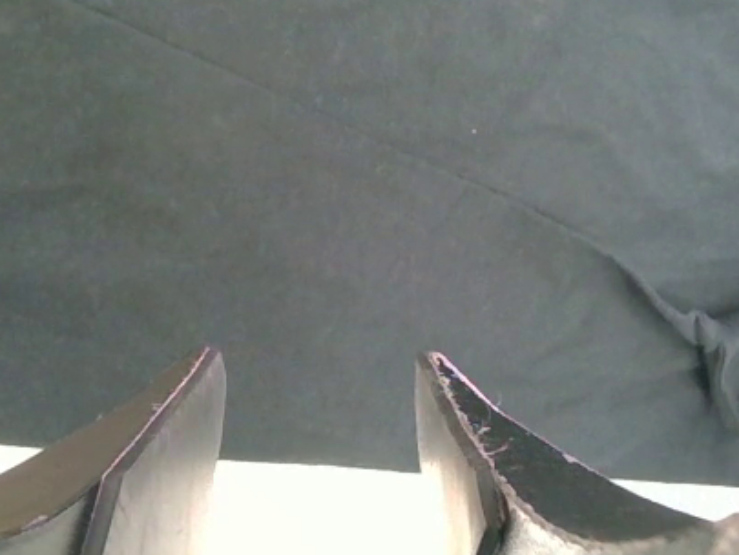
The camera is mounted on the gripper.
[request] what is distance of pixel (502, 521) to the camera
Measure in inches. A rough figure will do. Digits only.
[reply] 3
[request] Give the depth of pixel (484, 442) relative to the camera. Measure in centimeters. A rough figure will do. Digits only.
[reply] 10
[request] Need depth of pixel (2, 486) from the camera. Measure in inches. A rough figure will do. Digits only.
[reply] 3
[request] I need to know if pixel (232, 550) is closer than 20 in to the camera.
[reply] Yes.
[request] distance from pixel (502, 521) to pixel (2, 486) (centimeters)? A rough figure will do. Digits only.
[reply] 5
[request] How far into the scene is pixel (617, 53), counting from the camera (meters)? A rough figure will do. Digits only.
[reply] 0.33
